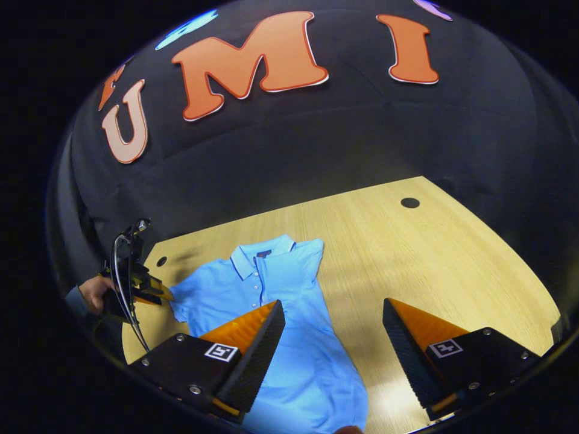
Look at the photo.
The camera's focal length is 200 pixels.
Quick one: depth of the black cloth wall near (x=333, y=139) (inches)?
Approx. 17.3 in
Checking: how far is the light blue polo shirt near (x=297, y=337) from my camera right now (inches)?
Approx. 9.6 in
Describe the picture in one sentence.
A fisheye view past two black and orange gripper jaws shows a light blue polo shirt lying on a light wood table, with another hand-held gripper at the left and large orange letters on a black backdrop.
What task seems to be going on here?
It looks like a polo shirt is being handled with two grippers, probably to fold it.
